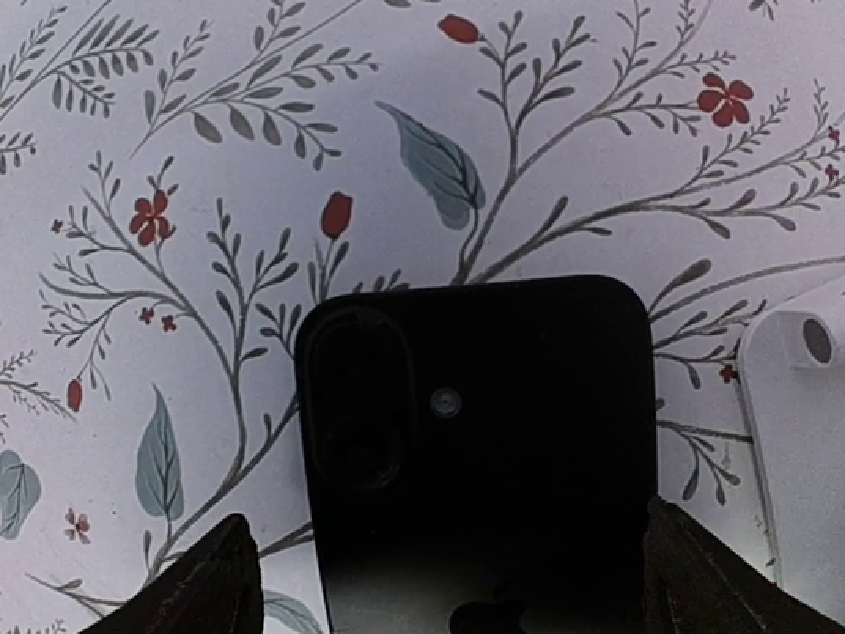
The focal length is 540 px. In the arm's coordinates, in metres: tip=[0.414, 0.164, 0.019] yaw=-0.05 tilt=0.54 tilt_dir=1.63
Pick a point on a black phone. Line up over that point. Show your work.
Black phone: at (479, 417)
Going straight down, the gripper lands at: (452, 533)
Gap right in the image ≈ 0.006 m
Gap up in the image ≈ 0.024 m
Image right, in the arm's axes = (cos(yaw), sin(yaw)) = (cos(-0.05), sin(-0.05)) = (0.999, -0.050)
Image up, in the arm's axes = (-sin(yaw), cos(yaw)) = (0.050, 0.999)
Move = gap right * image right + gap up * image up = 0.006 * (0.999, -0.050) + 0.024 * (0.050, 0.999) = (0.007, 0.024) m
Target = tip + move = (0.414, 0.164) + (0.007, 0.024) = (0.421, 0.188) m
Distance to move = sqrt(0.007^2 + 0.024^2) = 0.025 m
Lined up before moving (within 0.02 m)? 0.025 >= 0.02, so no
